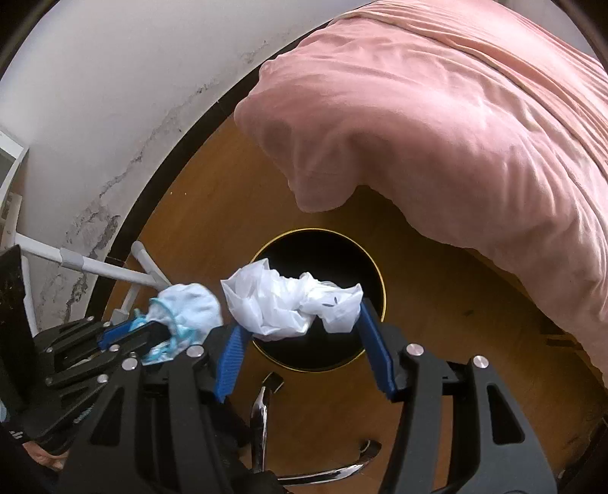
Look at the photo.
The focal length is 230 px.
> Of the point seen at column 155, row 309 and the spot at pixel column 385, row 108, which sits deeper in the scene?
spot at pixel column 385, row 108
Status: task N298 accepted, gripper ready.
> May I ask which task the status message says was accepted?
Task N298.
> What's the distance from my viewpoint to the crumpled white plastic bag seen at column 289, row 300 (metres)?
0.097
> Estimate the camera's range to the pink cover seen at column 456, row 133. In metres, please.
0.179
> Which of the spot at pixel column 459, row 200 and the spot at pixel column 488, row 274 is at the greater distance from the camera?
spot at pixel column 488, row 274
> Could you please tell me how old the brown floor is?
I can't tell from the photo.
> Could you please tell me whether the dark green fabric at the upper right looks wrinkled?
The fabric at the upper right does look wrinkled, but it is pink rather than dark green.
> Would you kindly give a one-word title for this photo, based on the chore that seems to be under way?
Tidying
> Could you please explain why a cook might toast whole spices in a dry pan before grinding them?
Toasting whole spices brings out their aroma and deepens their flavour.
